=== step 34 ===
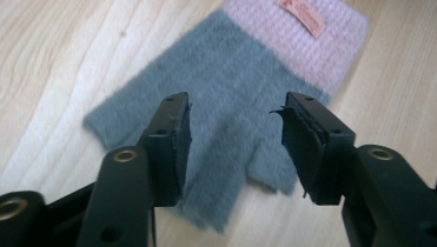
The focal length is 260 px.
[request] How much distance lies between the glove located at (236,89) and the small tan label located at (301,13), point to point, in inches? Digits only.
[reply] 3
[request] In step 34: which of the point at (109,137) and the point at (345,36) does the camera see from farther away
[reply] point at (345,36)
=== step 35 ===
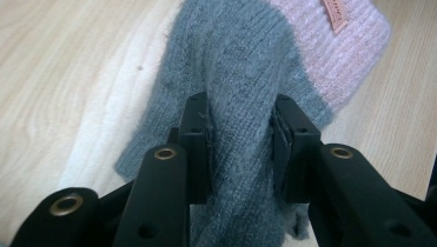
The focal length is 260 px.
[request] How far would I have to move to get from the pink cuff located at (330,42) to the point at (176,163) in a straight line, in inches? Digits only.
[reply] 3
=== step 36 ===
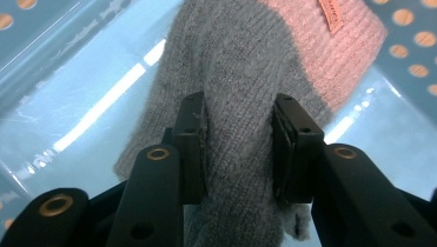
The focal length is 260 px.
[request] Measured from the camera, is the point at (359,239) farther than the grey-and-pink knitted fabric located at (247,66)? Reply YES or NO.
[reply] NO
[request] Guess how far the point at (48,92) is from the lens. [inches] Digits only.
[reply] 6
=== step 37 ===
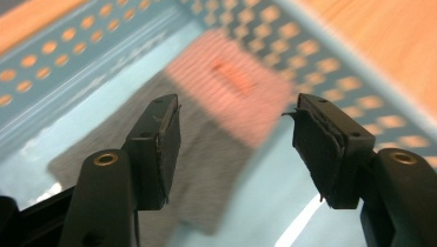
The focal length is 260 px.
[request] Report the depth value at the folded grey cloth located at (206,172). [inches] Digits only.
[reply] 7
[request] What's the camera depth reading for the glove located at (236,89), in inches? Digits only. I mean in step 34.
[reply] 6
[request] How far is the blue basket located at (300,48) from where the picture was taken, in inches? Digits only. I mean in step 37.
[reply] 6
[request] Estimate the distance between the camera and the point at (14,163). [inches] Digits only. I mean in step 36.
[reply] 5
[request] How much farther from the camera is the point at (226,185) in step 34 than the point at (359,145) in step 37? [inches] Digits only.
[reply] 3
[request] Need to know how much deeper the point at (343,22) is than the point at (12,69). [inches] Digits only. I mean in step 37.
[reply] 3
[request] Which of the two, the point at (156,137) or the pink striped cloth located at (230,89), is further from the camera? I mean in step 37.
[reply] pink striped cloth located at (230,89)
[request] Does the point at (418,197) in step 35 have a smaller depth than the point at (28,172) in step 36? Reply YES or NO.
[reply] NO
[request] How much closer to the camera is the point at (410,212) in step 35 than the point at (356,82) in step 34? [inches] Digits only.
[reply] 5
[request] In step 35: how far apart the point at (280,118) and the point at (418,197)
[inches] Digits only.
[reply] 6
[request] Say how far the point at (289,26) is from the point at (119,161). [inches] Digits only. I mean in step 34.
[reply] 6
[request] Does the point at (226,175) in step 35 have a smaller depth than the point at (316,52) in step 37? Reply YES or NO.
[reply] YES
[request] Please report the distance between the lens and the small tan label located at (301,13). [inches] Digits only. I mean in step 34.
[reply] 7
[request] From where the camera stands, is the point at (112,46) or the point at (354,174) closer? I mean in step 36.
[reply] point at (354,174)
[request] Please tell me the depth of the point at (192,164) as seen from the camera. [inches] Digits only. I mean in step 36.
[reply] 3
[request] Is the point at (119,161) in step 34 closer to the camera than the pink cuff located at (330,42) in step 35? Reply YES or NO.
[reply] YES
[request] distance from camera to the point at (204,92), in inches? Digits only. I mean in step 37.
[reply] 7
